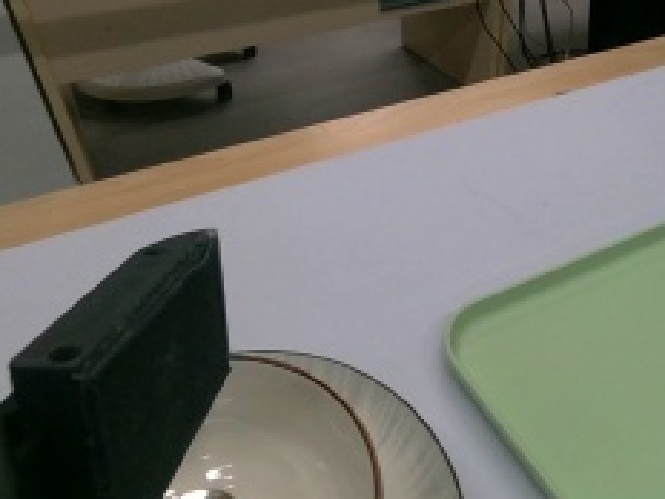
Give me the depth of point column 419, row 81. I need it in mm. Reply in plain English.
The camera is separated from point column 419, row 81 by 1896 mm.
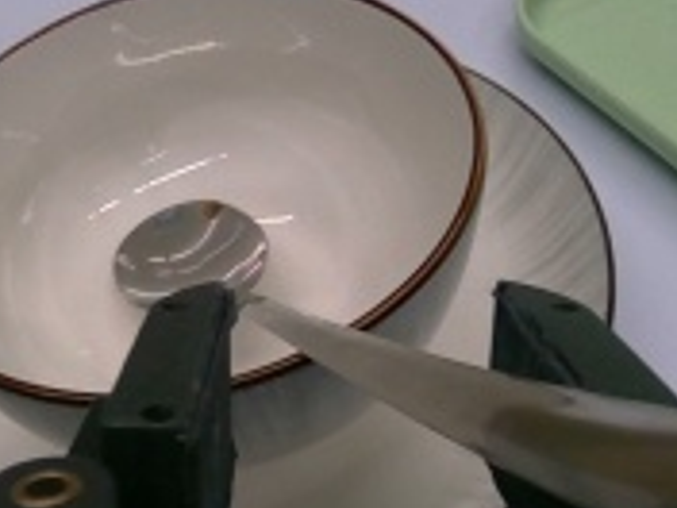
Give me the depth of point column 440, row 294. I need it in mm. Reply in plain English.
The camera is separated from point column 440, row 294 by 149 mm.
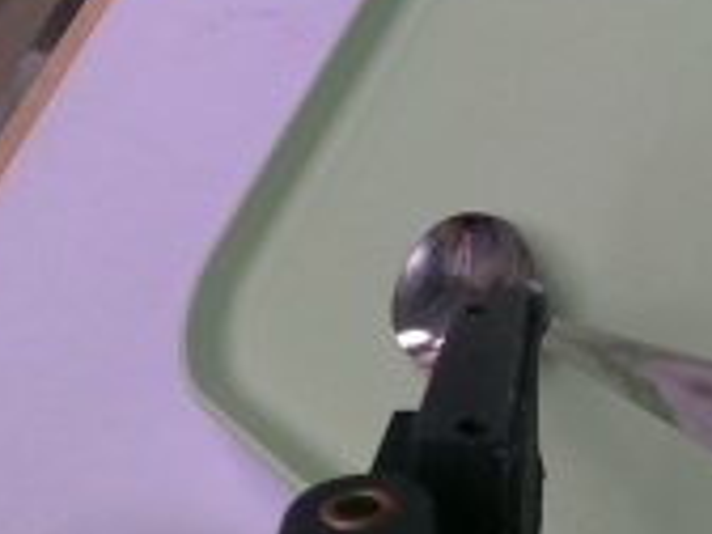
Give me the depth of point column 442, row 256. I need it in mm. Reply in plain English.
The camera is separated from point column 442, row 256 by 198 mm.
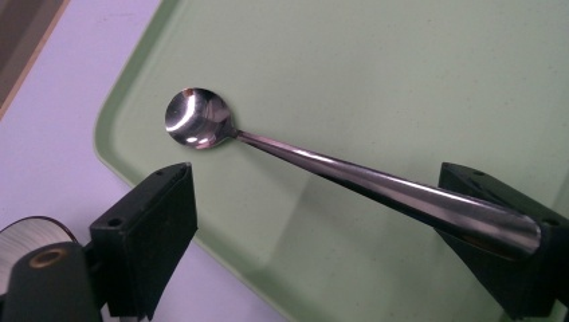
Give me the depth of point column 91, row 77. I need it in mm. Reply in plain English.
The camera is separated from point column 91, row 77 by 259 mm.
